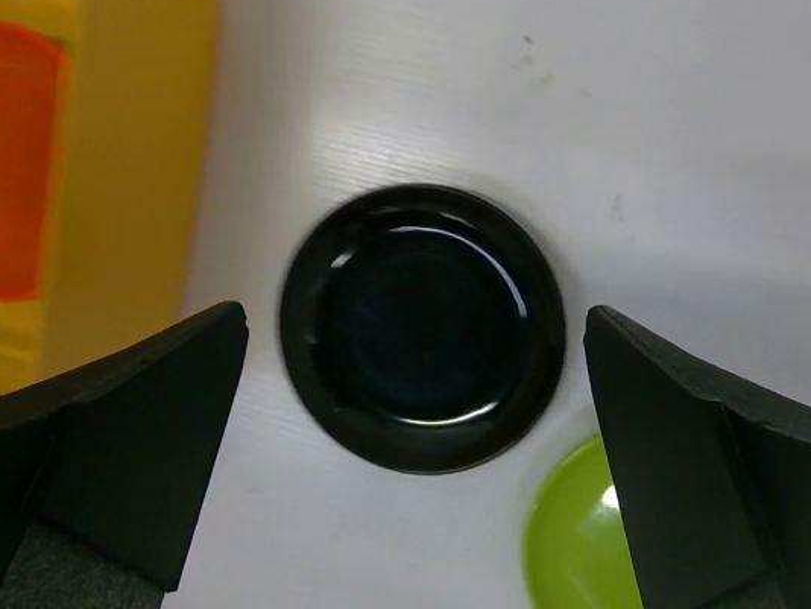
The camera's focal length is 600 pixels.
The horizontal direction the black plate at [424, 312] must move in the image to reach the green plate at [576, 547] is right.
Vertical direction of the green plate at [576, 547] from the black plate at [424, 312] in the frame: down
